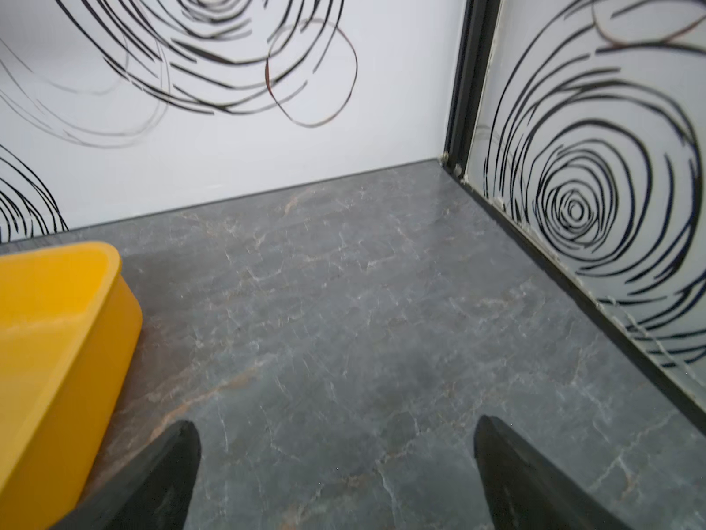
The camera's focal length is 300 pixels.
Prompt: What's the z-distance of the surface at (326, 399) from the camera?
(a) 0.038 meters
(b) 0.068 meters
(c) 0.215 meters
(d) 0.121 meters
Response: (c)

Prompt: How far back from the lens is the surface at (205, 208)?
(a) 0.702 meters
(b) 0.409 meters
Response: (b)

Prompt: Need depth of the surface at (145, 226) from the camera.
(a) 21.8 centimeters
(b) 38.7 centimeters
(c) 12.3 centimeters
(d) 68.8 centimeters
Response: (b)

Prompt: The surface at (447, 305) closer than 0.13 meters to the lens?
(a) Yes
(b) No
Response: (b)

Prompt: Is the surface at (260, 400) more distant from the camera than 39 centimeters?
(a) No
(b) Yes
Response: (a)

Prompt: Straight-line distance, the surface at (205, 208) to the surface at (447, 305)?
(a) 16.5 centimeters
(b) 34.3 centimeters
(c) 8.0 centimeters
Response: (b)

